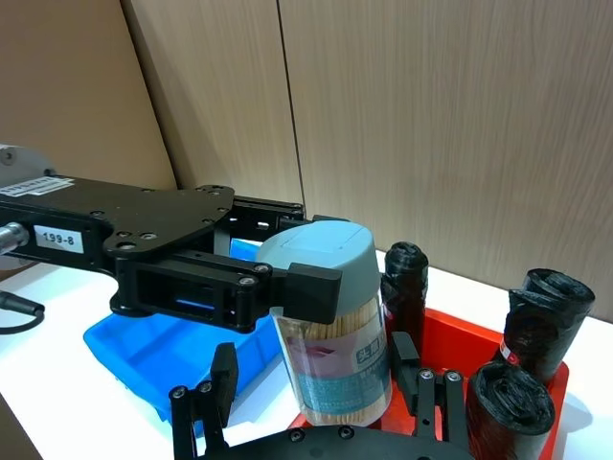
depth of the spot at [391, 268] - 14.0 inches.
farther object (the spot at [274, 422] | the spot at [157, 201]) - The spot at [274, 422].
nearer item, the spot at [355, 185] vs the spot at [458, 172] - The spot at [458, 172].
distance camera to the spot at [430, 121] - 18.9 inches.
